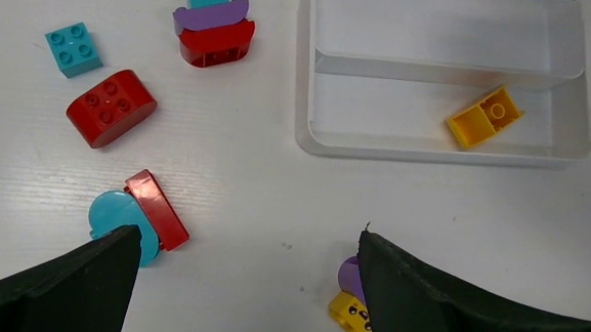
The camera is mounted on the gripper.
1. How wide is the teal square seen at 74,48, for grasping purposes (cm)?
3.3 cm
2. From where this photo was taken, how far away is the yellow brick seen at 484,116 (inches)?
13.4 in
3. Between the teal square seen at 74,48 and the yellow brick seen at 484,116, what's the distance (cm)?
34.3 cm
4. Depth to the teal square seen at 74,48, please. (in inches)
12.4 in
